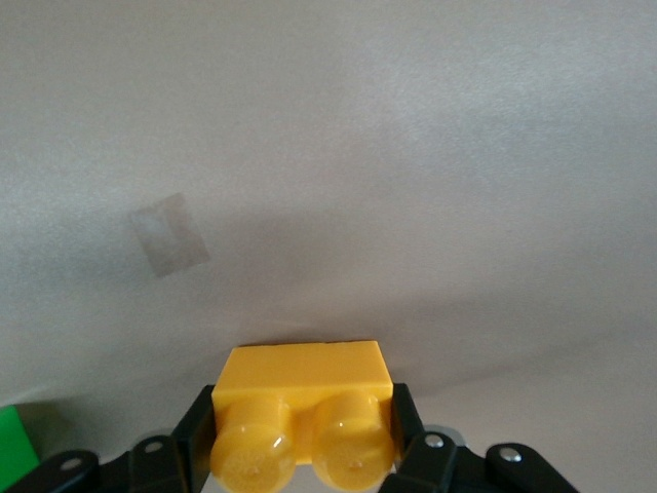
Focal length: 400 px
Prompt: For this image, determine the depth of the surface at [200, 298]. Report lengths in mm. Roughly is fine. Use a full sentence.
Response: Relative to the camera, the surface at [200, 298] sits at a depth of 170mm.

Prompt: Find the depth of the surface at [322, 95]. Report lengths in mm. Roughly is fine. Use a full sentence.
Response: Along the camera's viewing axis, the surface at [322, 95] is 160mm out.

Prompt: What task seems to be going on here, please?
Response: The gripper seems to be grasping or handling a toy brick.

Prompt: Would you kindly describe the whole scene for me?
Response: A yellow toy brick with two rounded studs sits between the black fingers of a gripper at the bottom of the photo. Behind it is a plain, pale grey surface with a small, faint squarish patch on it. Part of a bright green object shows at the lower left edge.

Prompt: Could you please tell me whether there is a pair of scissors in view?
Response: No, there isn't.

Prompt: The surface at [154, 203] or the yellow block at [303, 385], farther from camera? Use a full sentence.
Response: Out of the surface at [154, 203] and the yellow block at [303, 385], the one further from the camera is the surface at [154, 203].

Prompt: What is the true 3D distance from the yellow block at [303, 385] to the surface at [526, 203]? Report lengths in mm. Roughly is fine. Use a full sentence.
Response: A string stretched from the yellow block at [303, 385] to the surface at [526, 203] would measure 121mm.

